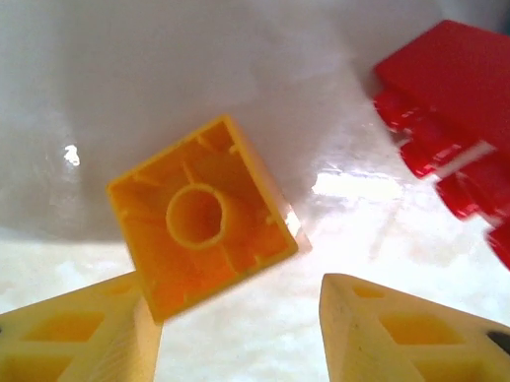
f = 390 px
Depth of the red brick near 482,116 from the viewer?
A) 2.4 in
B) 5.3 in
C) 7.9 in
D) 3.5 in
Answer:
A)
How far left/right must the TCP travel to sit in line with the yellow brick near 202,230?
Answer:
Left 0.3 in.
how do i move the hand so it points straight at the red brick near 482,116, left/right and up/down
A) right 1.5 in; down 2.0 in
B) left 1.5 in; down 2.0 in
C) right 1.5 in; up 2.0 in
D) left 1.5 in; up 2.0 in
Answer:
C)
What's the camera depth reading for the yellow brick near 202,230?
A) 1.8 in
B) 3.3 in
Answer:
B)
